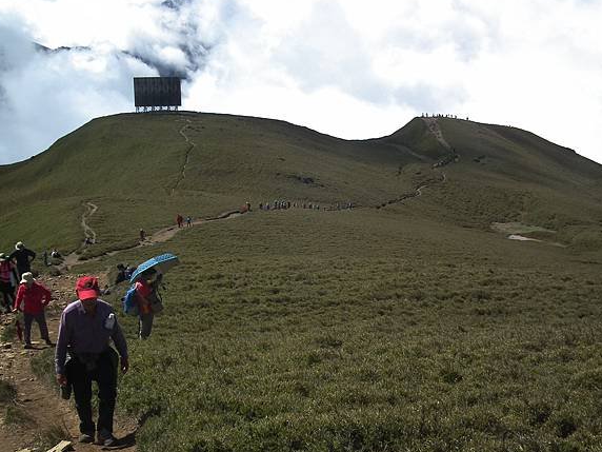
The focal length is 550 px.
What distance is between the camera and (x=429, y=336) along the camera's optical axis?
52.1ft

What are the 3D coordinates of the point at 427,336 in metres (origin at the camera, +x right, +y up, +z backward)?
(3.68, -3.20, -15.89)

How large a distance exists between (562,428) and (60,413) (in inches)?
374

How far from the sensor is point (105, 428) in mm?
9472

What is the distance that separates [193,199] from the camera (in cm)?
6868

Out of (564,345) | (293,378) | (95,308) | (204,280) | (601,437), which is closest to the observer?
(601,437)

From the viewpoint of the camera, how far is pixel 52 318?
21183 mm

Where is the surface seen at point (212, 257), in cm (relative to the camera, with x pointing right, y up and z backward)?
(-598, -212, -3674)

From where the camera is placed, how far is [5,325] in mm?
19820

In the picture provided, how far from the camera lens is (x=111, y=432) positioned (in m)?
9.51

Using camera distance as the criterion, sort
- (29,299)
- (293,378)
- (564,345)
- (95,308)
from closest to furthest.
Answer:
1. (95,308)
2. (293,378)
3. (564,345)
4. (29,299)

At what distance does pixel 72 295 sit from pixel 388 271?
17.0 metres

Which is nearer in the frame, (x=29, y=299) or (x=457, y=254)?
(x=29, y=299)

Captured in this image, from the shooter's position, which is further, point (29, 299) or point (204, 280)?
point (204, 280)

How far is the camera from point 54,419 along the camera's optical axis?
1104 cm

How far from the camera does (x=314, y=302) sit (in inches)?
943

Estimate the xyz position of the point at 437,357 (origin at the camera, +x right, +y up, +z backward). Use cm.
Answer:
(308, -297, -1239)

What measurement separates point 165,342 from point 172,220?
3827 centimetres

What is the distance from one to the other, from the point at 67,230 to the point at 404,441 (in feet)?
156

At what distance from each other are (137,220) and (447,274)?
33077 mm

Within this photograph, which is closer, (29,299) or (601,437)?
(601,437)

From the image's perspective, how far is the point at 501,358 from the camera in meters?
12.2

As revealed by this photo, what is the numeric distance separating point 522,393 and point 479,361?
2305mm
